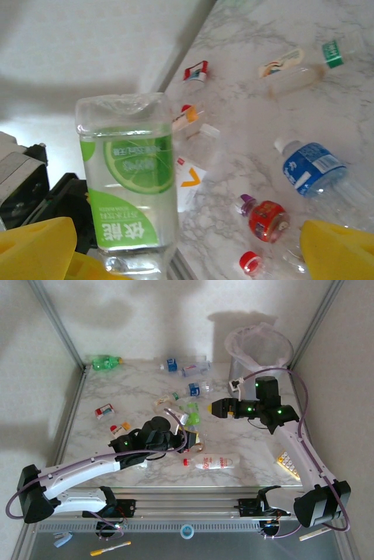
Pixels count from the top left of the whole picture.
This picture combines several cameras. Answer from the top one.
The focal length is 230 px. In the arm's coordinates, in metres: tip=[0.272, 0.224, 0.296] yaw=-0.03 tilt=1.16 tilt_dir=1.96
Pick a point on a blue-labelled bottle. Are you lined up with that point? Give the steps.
Blue-labelled bottle: pixel (312, 169)
Where the gripper would land if lowered straight down: (356, 268)
Gap right in the picture ≈ 0.003 m
Gap up in the picture ≈ 0.103 m
Picture right, in the arm's axes = (cos(yaw), sin(yaw)) = (cos(-0.03), sin(-0.03)) = (1.000, -0.030)
Picture up, in the arm's axes = (-sin(yaw), cos(yaw)) = (0.030, 1.000)
Move = gap right · picture right + gap up · picture up = 0.003 · (1.000, -0.030) + 0.103 · (0.030, 1.000) = (0.006, 0.103) m
New position = tip + move = (0.272, 0.224) + (0.006, 0.103) = (0.278, 0.327) m
Distance to move = √(0.006² + 0.103²) = 0.103 m
Lined up (within 0.02 m)? 0.103 ≥ 0.02, so no
